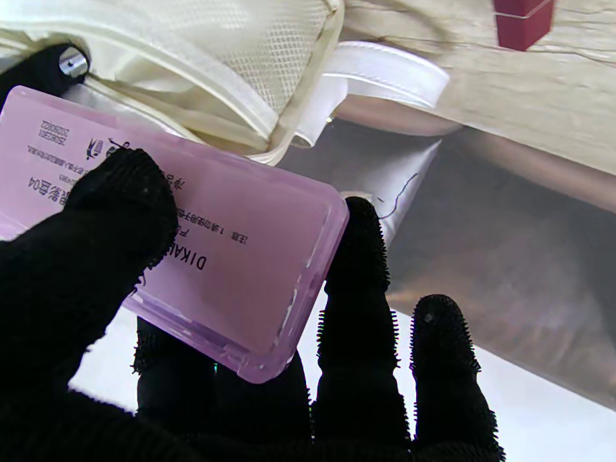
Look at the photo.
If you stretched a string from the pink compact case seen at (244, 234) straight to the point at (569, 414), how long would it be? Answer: about 43.9 centimeters
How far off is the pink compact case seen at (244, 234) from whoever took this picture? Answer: about 10.6 centimeters
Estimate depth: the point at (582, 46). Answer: about 19.9 centimeters
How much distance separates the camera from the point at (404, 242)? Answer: about 43.5 centimeters
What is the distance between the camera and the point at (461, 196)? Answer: about 42.9 centimeters
